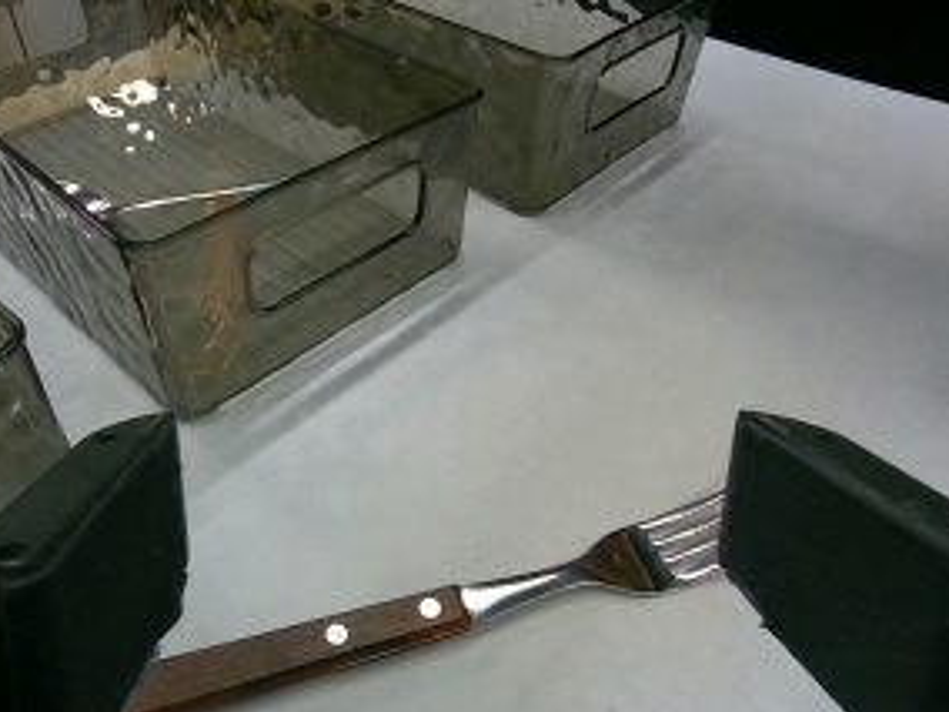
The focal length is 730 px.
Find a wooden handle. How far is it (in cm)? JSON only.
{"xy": [212, 676], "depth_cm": 18.7}
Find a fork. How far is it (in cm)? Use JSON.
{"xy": [656, 556], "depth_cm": 22.3}
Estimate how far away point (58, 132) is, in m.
0.399
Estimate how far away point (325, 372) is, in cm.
27.7
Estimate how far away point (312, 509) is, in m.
0.234
